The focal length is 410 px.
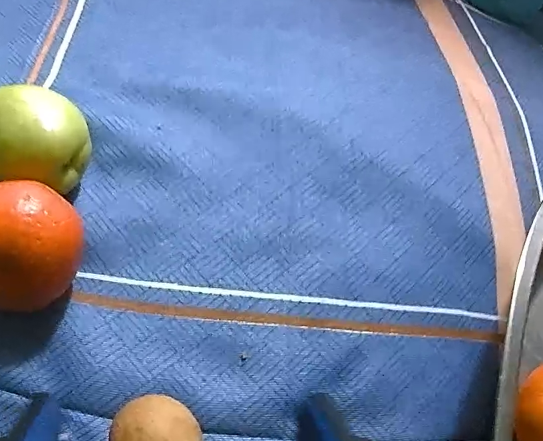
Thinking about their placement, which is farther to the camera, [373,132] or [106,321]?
[373,132]

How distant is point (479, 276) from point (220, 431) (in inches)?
4.43

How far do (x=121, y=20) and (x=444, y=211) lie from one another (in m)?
0.166

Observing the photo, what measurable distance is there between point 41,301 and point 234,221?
6.7cm

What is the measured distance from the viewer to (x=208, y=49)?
17.0 centimetres

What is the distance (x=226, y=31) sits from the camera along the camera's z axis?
0.581 ft

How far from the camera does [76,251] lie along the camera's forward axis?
105 millimetres

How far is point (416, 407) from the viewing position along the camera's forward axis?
12.1 cm

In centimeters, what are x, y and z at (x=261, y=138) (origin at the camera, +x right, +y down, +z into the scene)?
(-0.3, -3.0, 15.2)

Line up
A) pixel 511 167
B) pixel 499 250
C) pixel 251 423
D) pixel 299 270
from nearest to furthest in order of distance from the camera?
pixel 251 423 < pixel 299 270 < pixel 499 250 < pixel 511 167

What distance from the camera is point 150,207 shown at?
0.436 ft

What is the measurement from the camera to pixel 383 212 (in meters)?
0.148

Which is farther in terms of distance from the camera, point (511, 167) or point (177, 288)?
point (511, 167)

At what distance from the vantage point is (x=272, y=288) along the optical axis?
0.422 ft

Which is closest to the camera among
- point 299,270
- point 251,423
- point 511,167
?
point 251,423

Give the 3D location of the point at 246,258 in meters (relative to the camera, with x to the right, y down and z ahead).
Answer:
(-0.008, 0.012, 0.131)

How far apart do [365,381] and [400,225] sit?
0.057 meters

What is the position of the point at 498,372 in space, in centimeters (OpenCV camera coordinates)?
(9.0, 5.1, 13.3)

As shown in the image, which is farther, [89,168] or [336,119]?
[336,119]

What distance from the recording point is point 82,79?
15.5cm

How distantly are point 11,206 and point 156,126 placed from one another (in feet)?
0.223

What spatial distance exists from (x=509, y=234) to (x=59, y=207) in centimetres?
17.2

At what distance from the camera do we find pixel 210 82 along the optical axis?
0.526 ft
